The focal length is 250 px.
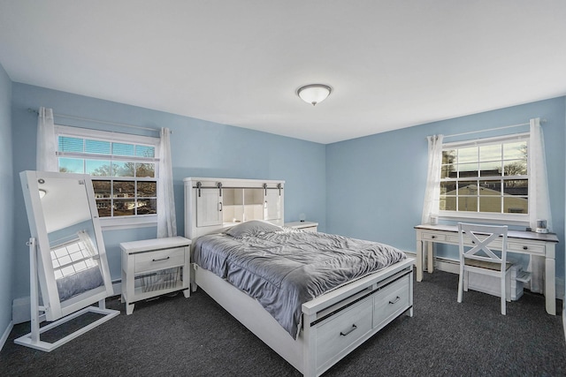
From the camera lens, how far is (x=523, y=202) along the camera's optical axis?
334 cm

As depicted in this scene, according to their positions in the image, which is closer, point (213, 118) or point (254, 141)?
point (213, 118)

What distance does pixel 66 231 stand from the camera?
2426 millimetres

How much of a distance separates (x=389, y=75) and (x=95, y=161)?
3505 millimetres

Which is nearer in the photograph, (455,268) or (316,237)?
(316,237)

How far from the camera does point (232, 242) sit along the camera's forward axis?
2.96 m

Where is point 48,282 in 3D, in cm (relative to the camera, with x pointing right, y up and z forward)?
(-207, -83, 217)

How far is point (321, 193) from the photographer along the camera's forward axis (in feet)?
18.8

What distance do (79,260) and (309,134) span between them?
3987 mm

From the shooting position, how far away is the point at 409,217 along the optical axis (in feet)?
14.4

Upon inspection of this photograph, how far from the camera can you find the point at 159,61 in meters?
2.16

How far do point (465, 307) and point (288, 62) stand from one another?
3.21m

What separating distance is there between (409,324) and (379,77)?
2466 mm

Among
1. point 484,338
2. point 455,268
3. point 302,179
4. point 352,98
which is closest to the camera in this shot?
point 484,338

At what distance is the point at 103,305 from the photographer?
2.66 m

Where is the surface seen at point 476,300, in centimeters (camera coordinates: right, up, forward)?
(230, -133, 292)

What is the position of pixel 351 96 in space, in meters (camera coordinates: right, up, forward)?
(0.82, 1.10, 2.96)

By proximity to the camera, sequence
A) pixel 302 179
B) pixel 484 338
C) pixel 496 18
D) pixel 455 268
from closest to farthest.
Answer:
pixel 496 18 → pixel 484 338 → pixel 455 268 → pixel 302 179

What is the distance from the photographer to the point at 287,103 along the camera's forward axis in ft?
10.5

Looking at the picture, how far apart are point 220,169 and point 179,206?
2.84ft

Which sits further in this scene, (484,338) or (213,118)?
(213,118)

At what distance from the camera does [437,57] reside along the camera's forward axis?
2.09 meters

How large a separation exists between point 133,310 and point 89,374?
0.99 metres
